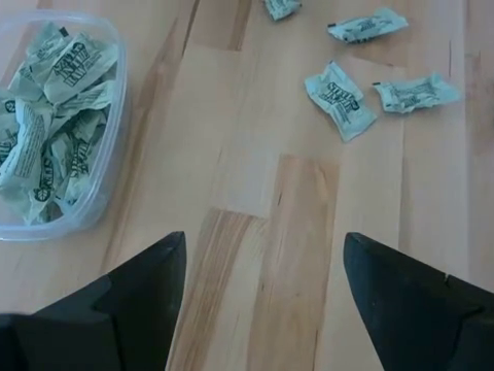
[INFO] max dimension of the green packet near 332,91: 54 millimeters
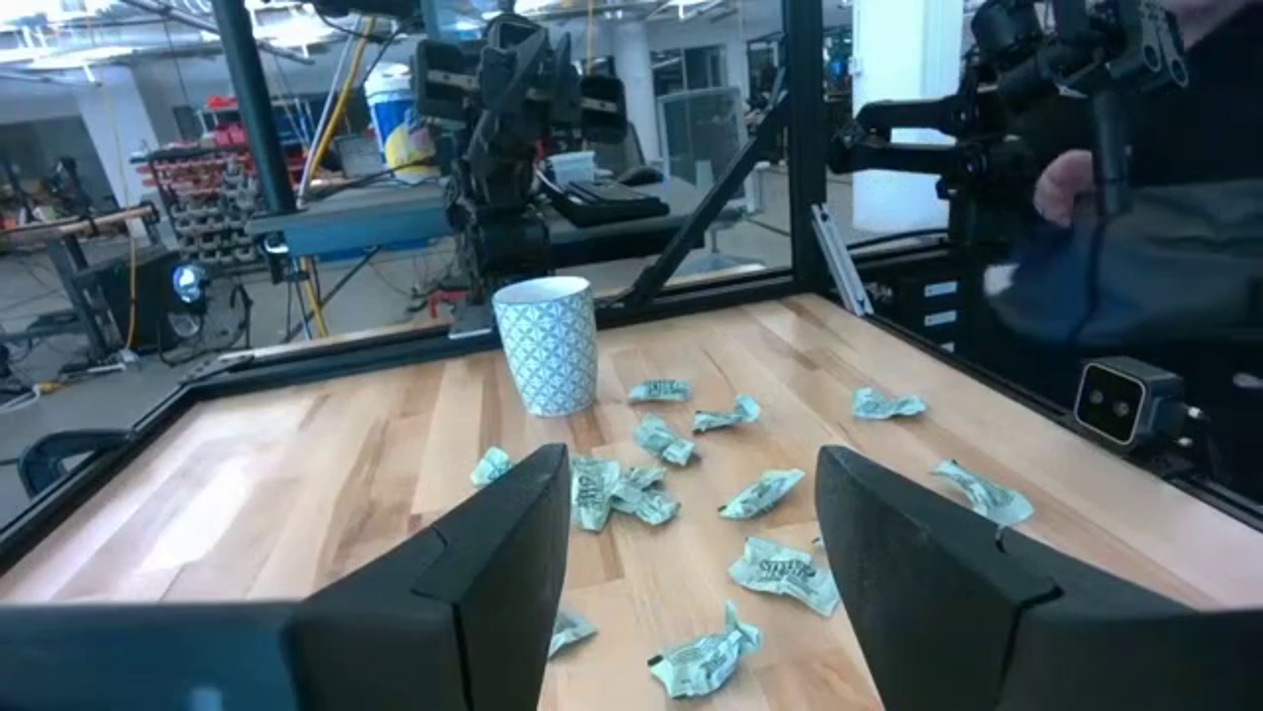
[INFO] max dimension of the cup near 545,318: 119 millimeters
